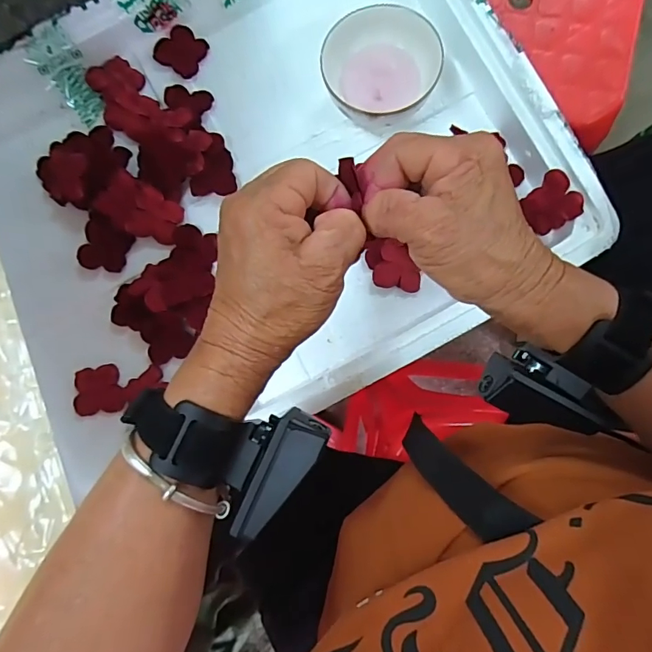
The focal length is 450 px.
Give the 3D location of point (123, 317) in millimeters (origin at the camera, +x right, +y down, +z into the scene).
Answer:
(-204, -9, 451)

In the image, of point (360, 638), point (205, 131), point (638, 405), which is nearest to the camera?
point (360, 638)

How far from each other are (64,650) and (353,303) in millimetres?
344

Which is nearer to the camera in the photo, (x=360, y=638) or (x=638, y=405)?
(x=360, y=638)

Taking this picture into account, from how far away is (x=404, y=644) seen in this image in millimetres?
175

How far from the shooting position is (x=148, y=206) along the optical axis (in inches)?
17.46

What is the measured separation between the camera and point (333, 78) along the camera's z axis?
0.449 meters

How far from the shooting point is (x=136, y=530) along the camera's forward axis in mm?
202

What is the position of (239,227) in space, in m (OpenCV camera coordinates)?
(-0.041, -0.046, 0.209)

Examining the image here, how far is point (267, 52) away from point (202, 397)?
42.4cm

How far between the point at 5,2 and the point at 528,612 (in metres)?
1.531

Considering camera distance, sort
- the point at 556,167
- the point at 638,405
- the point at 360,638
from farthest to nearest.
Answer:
the point at 556,167 > the point at 638,405 > the point at 360,638

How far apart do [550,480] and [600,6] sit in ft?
1.798

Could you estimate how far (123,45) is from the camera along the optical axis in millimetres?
472

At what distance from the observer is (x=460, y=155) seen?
8.52 inches

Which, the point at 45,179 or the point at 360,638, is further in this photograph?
the point at 45,179

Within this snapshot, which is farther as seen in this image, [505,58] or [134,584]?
[505,58]

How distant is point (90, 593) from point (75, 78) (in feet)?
1.626

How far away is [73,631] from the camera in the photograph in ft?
0.601

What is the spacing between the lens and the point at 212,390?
0.214m

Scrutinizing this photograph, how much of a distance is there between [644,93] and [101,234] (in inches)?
43.53

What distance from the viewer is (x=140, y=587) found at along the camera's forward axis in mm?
195

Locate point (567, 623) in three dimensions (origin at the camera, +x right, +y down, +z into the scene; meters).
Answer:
(0.082, 0.101, 0.152)
